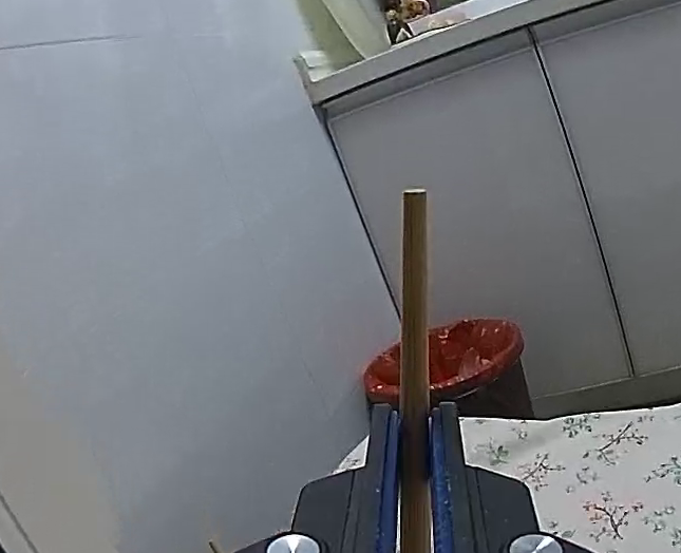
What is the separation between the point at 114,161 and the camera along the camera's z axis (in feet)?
2.27

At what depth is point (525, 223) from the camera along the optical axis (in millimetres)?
1072

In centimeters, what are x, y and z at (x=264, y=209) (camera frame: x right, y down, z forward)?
(-11.0, -9.6, 93.2)

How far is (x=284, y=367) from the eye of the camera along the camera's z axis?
0.88 metres

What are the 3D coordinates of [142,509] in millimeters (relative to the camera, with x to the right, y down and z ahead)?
(-204, 232, 606)

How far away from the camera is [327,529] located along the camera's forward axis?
8.9 cm

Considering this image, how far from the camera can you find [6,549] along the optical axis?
34.4cm

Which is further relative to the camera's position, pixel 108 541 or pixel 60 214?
pixel 60 214

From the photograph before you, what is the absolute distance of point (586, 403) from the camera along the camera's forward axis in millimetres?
1130

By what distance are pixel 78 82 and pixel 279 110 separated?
41.9 cm

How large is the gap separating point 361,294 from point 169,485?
1.820 ft

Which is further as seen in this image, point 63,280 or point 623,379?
point 623,379

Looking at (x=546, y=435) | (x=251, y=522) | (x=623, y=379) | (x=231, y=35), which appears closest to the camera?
(x=546, y=435)

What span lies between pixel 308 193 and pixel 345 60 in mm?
328

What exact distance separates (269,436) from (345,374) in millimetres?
226

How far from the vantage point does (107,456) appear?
23.18 inches

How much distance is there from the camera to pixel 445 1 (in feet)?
5.03
